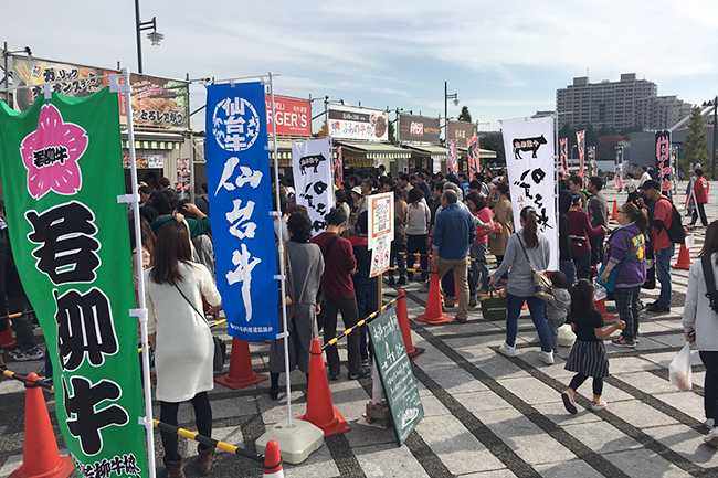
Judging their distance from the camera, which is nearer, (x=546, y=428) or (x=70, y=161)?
(x=70, y=161)

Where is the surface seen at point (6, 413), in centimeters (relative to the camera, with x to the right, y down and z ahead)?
(-337, 167, 514)

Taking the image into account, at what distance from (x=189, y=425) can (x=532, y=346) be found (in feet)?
13.9

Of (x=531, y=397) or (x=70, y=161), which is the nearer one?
(x=70, y=161)

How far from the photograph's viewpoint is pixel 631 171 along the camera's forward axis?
191ft

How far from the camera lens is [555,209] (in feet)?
22.5

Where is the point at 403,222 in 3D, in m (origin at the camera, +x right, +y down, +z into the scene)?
(0.84, -0.31, 10.09)

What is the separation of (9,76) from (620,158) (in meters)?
35.3

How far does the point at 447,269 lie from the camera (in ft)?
25.9

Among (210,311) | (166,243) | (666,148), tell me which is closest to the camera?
(166,243)

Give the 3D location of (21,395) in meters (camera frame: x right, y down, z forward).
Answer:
(-3.50, 1.62, 5.57)

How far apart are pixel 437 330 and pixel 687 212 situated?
16.6m

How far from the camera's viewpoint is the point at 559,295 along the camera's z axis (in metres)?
6.46

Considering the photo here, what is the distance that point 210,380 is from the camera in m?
3.84

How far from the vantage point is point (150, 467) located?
2844 mm

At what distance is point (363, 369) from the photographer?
5934 mm

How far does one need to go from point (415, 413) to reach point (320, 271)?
1581mm

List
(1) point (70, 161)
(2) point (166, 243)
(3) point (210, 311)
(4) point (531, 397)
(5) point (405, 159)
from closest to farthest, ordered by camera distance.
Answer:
(1) point (70, 161) → (2) point (166, 243) → (3) point (210, 311) → (4) point (531, 397) → (5) point (405, 159)

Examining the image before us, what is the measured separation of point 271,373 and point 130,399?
103 inches

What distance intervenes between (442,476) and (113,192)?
3018mm

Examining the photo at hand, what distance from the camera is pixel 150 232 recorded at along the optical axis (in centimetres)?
436

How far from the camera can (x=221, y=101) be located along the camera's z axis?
165 inches

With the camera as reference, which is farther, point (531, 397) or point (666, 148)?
point (666, 148)
